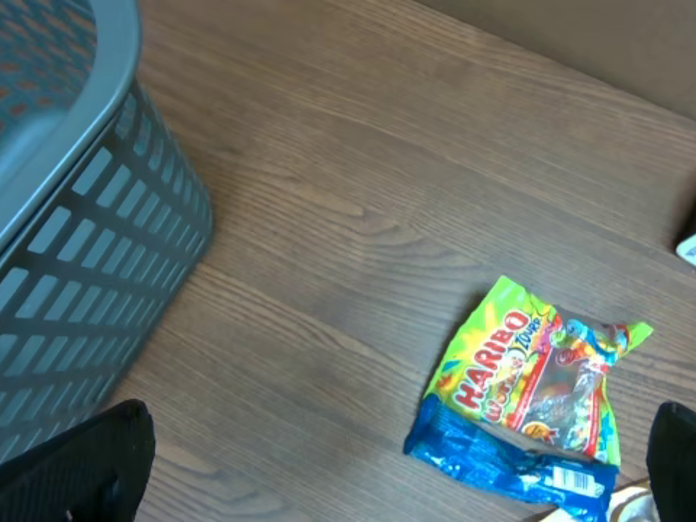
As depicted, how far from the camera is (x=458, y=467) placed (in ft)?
1.312

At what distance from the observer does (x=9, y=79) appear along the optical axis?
0.440 m

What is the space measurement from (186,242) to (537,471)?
0.358 m

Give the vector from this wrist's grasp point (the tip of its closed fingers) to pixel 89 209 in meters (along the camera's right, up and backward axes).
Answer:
(-0.146, 0.062, -0.171)

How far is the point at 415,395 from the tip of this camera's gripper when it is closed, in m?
0.366

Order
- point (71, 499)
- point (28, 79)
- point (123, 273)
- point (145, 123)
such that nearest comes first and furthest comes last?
point (71, 499), point (145, 123), point (123, 273), point (28, 79)

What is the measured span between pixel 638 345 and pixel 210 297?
0.425 m

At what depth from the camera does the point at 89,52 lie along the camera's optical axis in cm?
38.6

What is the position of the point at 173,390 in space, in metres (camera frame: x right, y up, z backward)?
(-0.164, -0.123, -0.463)

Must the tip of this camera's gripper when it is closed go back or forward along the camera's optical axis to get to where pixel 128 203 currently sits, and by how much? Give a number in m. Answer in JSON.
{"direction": "forward", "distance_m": 0.203}

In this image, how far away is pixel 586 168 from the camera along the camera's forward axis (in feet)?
1.575

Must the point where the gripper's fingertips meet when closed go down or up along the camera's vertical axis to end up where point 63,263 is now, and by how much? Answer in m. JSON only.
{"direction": "up", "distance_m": 0.033}

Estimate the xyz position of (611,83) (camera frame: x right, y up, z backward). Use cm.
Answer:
(29.5, 20.0, -50.0)

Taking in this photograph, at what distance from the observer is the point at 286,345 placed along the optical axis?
18.27 inches

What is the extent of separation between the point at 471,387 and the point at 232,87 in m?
0.403

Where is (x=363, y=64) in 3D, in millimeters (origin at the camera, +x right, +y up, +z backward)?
(18, 219, -526)

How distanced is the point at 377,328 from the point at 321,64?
0.298 m

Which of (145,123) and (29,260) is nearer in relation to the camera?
(29,260)

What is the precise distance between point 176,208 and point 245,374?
0.181 meters

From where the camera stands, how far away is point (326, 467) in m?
0.437

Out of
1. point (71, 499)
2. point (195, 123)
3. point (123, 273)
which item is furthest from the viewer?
point (195, 123)

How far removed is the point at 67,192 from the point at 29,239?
0.028 m

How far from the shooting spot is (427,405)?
0.428 m

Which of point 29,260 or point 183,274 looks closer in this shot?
point 29,260

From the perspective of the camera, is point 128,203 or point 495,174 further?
point 495,174

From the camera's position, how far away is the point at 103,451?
0.252 feet

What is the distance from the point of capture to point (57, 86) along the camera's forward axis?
0.456m
